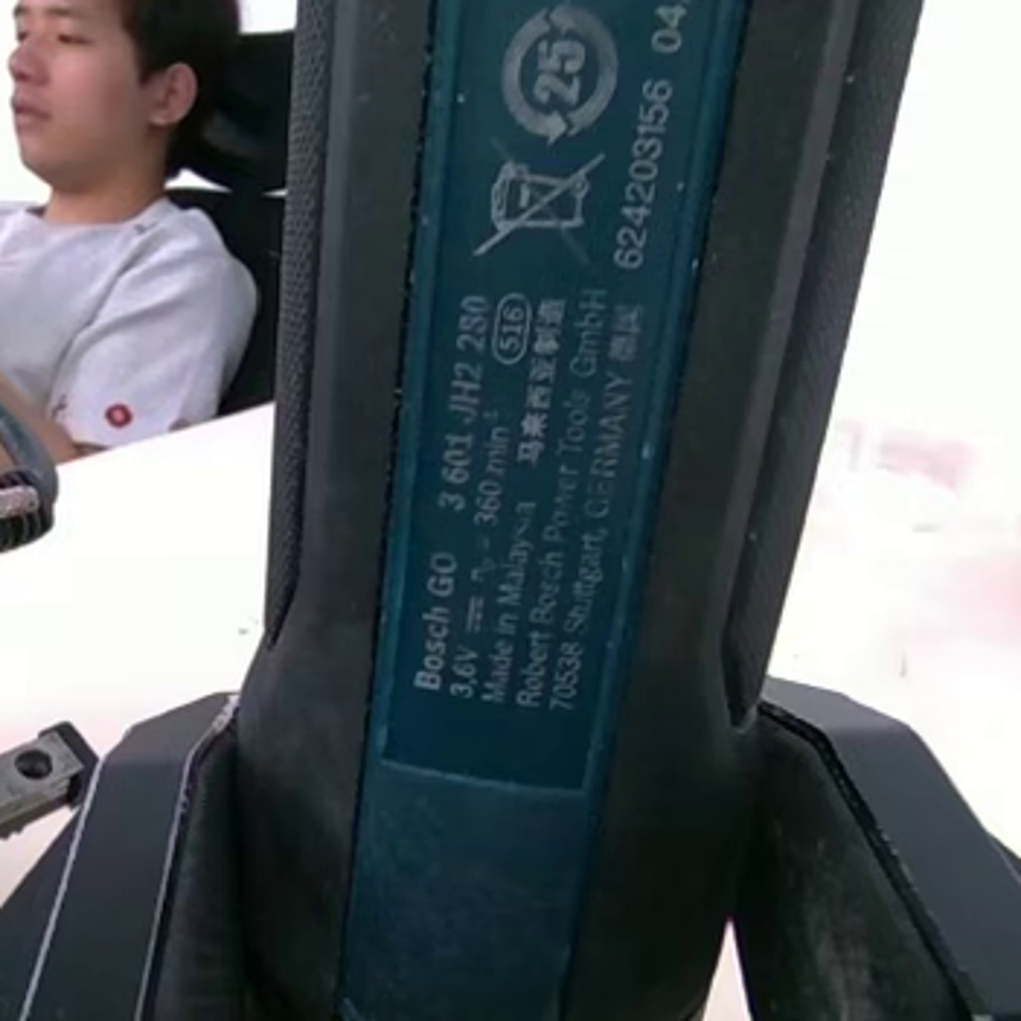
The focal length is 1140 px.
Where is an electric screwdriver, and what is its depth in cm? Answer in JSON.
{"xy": [580, 222], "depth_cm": 6.2}
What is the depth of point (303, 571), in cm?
7.2
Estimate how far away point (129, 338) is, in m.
0.939
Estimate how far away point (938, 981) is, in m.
0.060
